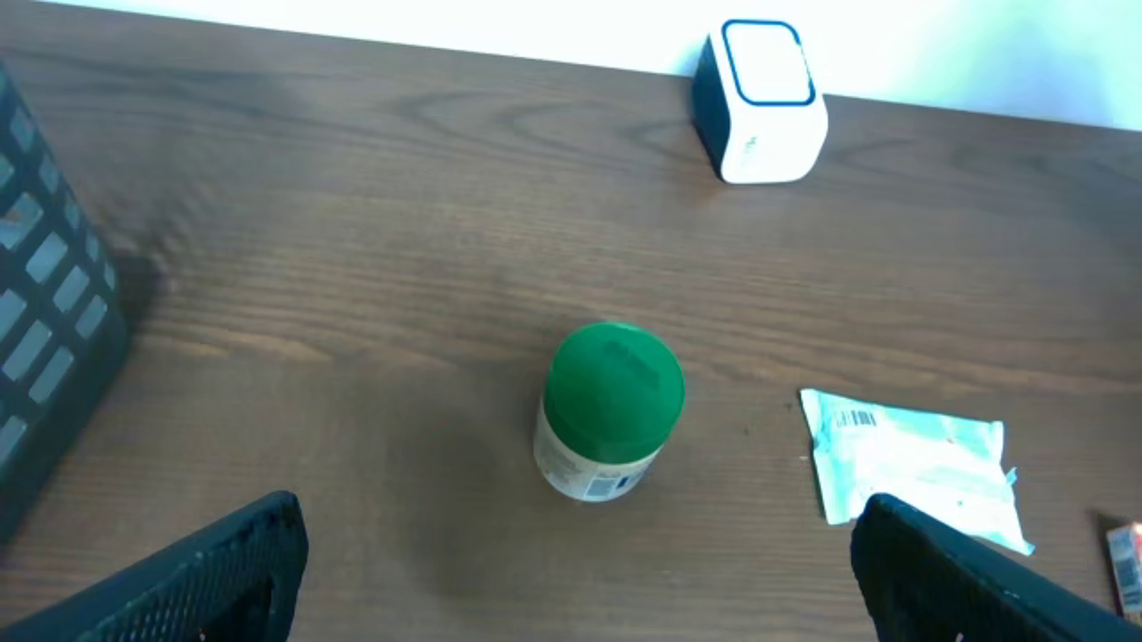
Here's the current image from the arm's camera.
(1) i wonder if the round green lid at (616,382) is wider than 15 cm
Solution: no
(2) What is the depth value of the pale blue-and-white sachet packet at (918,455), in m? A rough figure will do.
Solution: approx. 0.34 m
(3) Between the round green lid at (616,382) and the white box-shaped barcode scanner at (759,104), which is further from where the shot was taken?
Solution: the white box-shaped barcode scanner
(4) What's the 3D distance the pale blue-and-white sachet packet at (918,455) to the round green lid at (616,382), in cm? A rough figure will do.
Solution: approx. 21 cm
